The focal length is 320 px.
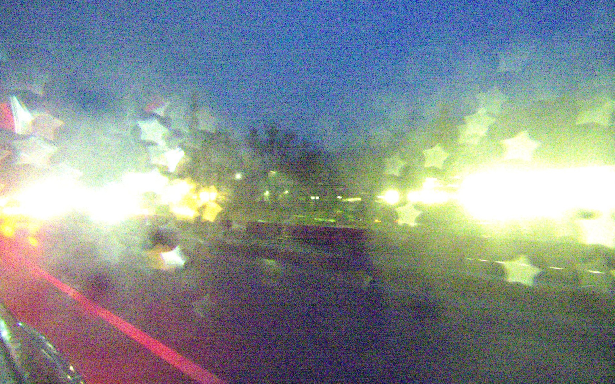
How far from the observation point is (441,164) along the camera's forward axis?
40.0m

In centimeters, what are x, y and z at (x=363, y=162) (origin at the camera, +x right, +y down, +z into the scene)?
(979, -454, 5149)

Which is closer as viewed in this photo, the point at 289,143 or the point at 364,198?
the point at 364,198

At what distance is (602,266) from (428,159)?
39.8 meters

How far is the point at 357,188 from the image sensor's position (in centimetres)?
5169

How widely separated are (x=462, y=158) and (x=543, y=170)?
29.2 metres

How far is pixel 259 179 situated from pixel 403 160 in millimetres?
33202

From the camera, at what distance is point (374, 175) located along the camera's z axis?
47443mm

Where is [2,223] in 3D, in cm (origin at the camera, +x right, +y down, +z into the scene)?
(-1878, 200, 2000)

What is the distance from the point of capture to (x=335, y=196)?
57760mm

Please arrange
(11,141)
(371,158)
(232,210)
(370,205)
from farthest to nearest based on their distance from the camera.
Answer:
1. (232,210)
2. (371,158)
3. (370,205)
4. (11,141)

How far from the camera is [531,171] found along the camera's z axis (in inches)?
2293

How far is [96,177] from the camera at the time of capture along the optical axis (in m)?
62.8

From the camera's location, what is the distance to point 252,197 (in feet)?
170

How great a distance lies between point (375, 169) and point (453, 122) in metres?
15.0

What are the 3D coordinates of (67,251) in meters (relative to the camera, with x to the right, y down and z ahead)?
(-6.70, 1.68, 9.11)

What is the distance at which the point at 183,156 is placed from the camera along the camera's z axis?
201ft

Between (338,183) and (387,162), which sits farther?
(338,183)

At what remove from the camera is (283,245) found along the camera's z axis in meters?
20.4

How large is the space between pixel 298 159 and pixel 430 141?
3438 centimetres

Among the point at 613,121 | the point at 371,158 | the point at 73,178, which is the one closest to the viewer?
the point at 613,121

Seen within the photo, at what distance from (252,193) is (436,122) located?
28919 millimetres

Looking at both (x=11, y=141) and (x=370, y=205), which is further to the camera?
(x=370, y=205)
